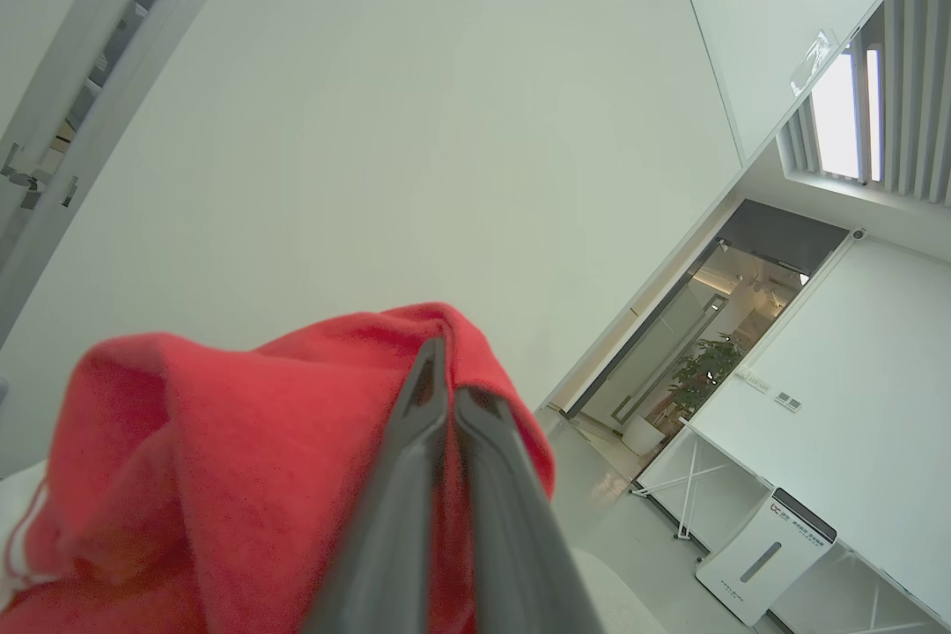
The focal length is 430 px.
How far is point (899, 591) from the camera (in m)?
2.196
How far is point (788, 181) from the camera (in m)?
3.369
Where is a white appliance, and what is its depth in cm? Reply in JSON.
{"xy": [785, 538], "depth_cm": 225.2}
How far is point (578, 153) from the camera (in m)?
0.730
